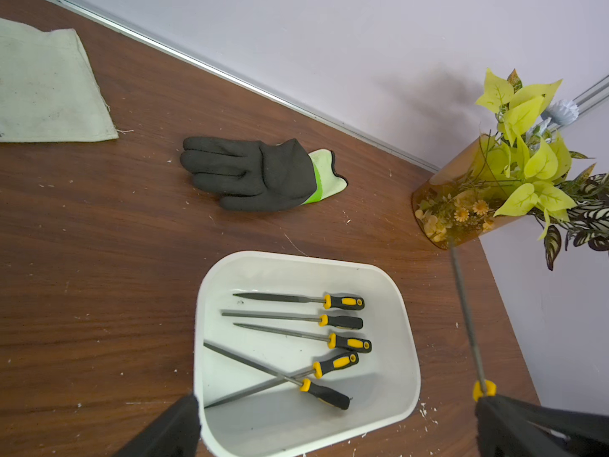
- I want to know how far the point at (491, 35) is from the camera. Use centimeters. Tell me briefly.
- Looking through the camera, the point at (491, 35) is about 45.8 cm away.
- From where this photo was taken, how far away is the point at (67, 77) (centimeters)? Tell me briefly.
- The camera is separated from the point at (67, 77) by 33.5 cm.
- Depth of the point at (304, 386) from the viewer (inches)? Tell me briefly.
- The point at (304, 386) lies at roughly 11.7 in from the camera.
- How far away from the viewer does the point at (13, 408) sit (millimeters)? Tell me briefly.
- Relative to the camera, the point at (13, 408) sits at a depth of 213 mm.
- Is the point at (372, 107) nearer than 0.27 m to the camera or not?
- No.
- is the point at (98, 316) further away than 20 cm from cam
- Yes.
